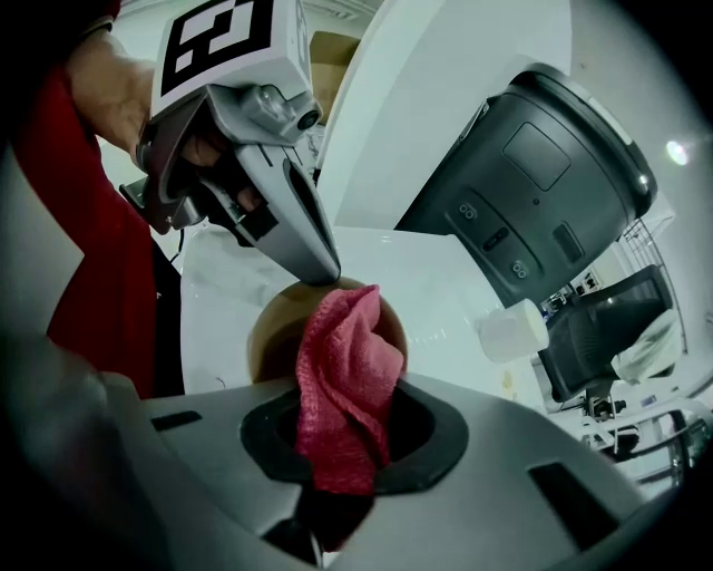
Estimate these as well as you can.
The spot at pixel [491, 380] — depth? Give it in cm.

approximately 22cm

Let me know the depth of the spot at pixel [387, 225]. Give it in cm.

approximately 57cm

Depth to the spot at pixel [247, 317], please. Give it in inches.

approximately 6in

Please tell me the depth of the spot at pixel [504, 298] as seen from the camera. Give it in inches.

approximately 17in

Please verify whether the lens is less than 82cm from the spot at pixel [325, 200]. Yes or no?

yes

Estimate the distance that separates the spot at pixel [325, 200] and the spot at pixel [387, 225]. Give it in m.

approximately 0.23m

